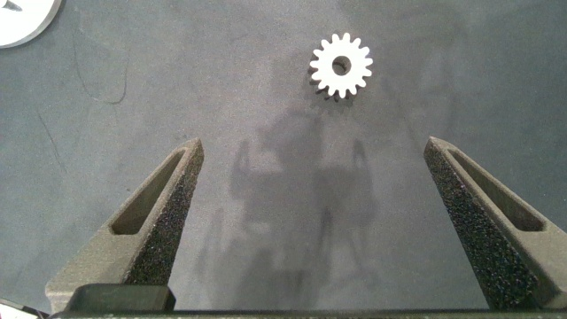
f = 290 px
farther of the surface at (204, 175) and the surface at (58, 286) ... surface at (204, 175)
camera depth of the larger gear @ (341, 66) (inches) ... 10
depth reading for the surface at (499, 47) (inches) ... 10
the surface at (233, 94) depth estimate (inches) ... 10
the surface at (343, 62) depth (inches) ... 10
spatial distance the larger gear @ (341, 66) to the surface at (233, 94) (inches) ... 4
